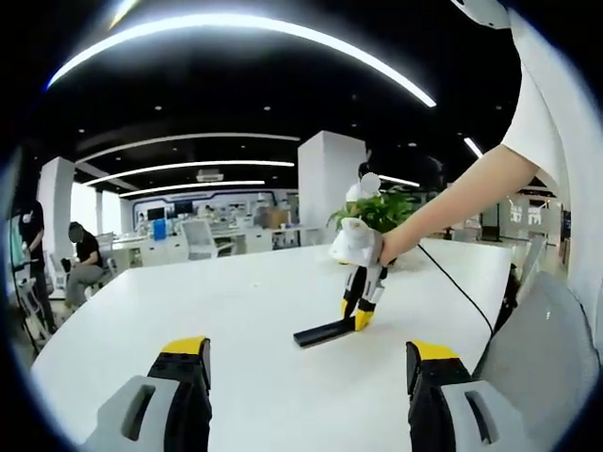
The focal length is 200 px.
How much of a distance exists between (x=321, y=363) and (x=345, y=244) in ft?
0.638

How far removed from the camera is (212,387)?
7.85 inches

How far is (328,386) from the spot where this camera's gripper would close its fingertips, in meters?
0.173

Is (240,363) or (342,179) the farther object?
(342,179)

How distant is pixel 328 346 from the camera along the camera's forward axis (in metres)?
0.313

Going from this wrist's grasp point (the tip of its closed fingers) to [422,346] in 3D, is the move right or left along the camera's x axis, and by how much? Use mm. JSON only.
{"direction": "right", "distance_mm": 64}

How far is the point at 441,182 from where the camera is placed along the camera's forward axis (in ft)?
5.393

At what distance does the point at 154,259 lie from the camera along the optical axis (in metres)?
1.953

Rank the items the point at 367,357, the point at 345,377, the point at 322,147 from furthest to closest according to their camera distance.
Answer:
the point at 322,147
the point at 367,357
the point at 345,377

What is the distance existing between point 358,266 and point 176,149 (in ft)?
14.072

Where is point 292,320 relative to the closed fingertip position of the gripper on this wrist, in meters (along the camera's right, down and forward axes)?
(-0.041, 0.117, 0.283)

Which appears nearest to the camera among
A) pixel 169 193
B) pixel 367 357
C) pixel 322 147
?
pixel 367 357

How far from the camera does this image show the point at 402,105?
2175 millimetres

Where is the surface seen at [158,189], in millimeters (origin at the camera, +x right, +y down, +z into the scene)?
(-4360, -1511, 4265)

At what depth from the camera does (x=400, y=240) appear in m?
0.308

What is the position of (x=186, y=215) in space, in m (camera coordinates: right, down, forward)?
(-3.306, -0.728, 4.427)

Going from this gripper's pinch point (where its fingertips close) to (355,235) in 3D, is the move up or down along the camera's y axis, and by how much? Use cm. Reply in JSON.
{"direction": "up", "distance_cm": 6.1}

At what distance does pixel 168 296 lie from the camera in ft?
1.641

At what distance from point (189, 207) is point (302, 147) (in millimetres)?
3288

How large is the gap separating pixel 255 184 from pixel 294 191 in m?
1.204

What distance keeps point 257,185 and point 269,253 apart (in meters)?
4.833

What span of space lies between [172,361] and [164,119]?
3439mm

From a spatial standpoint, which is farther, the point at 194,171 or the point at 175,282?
the point at 194,171

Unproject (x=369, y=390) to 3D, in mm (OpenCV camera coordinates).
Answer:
(75, 194, 203)

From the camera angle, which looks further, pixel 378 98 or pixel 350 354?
pixel 378 98

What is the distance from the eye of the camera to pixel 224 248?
2.148 metres

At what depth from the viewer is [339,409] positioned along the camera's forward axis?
177 millimetres
